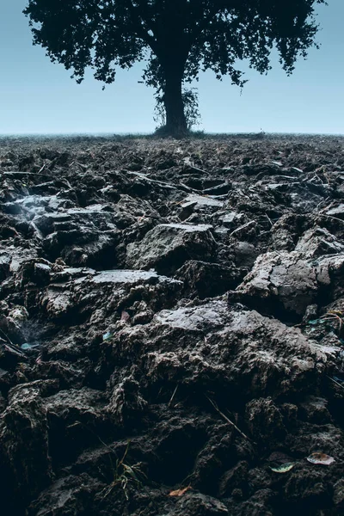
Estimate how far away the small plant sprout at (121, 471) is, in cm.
132.7
